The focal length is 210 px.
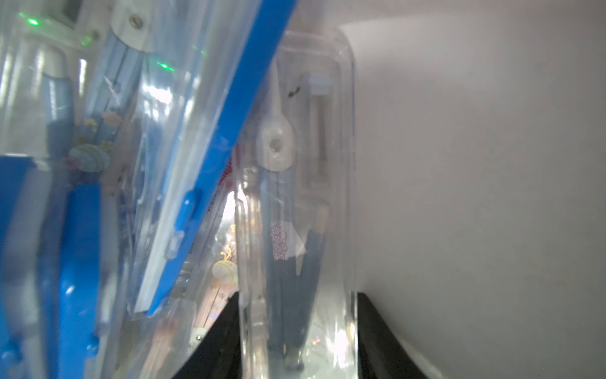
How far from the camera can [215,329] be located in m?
0.07

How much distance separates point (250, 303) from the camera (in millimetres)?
70

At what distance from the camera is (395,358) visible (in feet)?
0.20

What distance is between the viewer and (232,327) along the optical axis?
0.08 m

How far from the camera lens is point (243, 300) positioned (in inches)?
2.85

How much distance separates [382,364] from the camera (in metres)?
0.07

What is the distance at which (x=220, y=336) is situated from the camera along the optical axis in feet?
0.23
